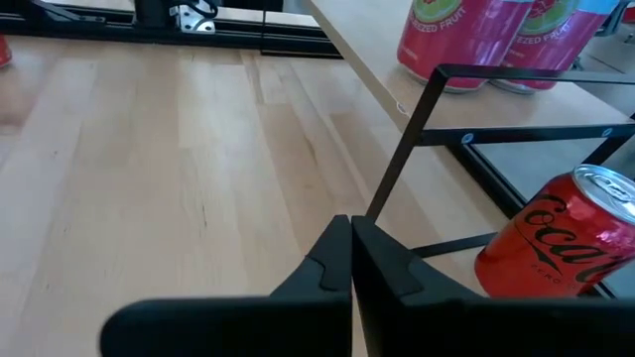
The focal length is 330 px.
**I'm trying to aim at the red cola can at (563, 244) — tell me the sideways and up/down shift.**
14.7 cm right / 5.7 cm down

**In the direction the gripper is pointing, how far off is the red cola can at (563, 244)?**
8.2 cm

